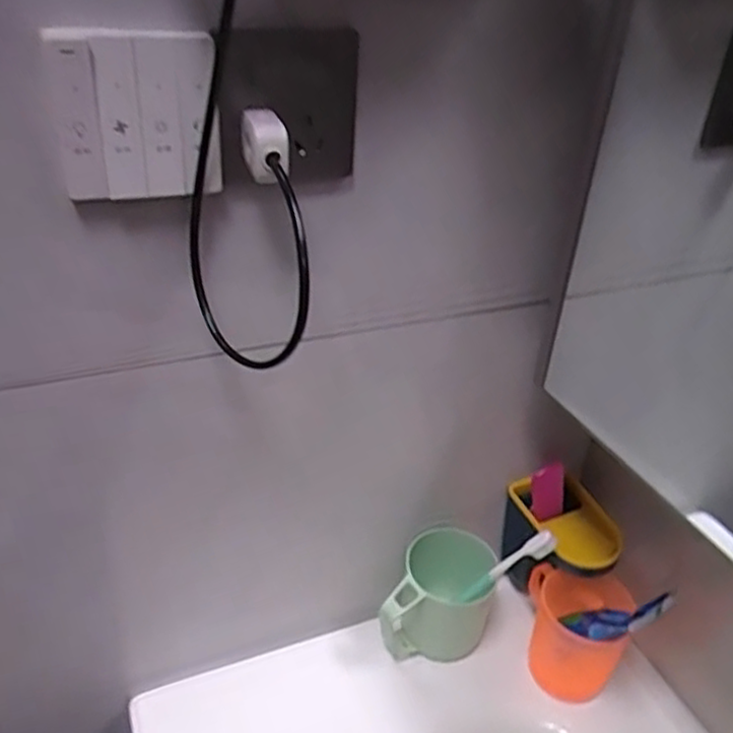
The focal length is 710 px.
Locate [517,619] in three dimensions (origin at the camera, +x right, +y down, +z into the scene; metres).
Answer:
(0.152, 0.256, 0.720)

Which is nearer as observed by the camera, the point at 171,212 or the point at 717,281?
the point at 171,212

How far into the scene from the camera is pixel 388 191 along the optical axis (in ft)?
1.64

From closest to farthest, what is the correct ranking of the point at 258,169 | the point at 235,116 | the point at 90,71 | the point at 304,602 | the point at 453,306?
the point at 90,71 → the point at 258,169 → the point at 235,116 → the point at 453,306 → the point at 304,602

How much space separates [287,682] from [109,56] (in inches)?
21.37

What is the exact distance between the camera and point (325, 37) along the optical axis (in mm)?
394

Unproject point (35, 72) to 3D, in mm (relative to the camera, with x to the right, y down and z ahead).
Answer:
(-151, -134, 324)

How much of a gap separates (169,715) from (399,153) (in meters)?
0.51

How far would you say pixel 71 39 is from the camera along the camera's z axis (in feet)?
1.07

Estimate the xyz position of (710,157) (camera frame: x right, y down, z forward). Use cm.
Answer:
(29.4, -17.9, 61.0)

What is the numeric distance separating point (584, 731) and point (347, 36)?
23.76 inches

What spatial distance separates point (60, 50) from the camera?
32.3 cm

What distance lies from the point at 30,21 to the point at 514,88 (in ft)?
1.02

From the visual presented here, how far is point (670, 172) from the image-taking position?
0.60m

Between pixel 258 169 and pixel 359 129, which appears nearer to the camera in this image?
pixel 258 169

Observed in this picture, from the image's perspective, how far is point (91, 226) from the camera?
0.41 m

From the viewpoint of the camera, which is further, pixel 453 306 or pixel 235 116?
pixel 453 306

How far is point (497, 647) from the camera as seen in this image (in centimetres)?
68.7

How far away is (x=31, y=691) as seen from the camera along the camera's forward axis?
59.0 centimetres

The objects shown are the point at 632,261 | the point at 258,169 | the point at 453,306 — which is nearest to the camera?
the point at 258,169

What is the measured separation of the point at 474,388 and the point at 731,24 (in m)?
0.35

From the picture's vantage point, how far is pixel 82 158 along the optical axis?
1.211 feet

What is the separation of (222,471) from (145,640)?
0.580 ft
